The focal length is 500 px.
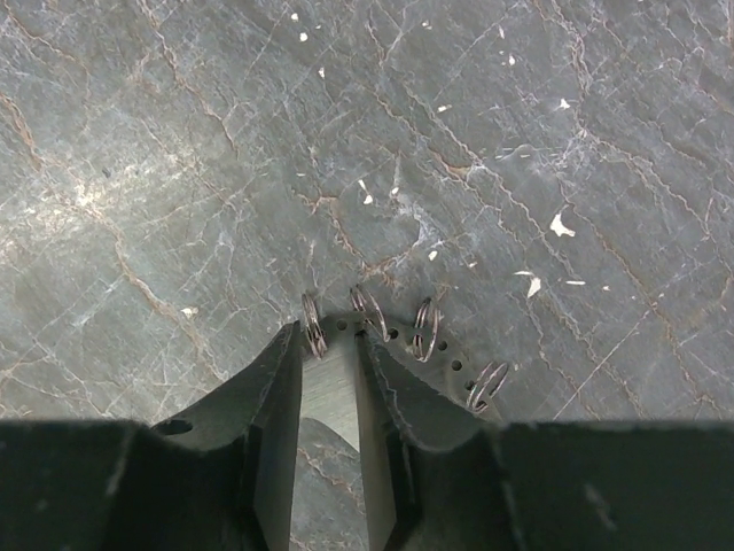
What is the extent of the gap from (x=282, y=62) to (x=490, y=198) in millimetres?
89

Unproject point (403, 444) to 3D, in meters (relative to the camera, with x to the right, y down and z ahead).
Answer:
(0.005, 0.022, 0.065)

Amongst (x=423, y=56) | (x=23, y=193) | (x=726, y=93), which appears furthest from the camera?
(x=726, y=93)

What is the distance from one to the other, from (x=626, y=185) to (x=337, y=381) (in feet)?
0.44

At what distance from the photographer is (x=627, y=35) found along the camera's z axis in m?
0.20

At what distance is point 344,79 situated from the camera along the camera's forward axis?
175mm

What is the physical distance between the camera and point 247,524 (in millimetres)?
61

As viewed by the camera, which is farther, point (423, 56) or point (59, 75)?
point (423, 56)

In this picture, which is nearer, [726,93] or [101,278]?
[101,278]

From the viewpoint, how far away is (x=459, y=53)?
0.599 ft

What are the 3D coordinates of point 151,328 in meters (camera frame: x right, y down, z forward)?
(-0.074, 0.018, 0.166)

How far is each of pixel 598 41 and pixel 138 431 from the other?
215mm

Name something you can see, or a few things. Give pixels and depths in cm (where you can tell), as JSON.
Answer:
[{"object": "stone table", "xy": [561, 225], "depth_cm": 19.4}, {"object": "keyring", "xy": [330, 385]}]

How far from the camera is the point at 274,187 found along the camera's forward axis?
0.563 ft

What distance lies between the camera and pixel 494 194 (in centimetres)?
18.8

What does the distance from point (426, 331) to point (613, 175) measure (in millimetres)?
95

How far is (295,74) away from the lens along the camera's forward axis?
17.1 centimetres

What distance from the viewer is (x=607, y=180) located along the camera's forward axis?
0.647ft
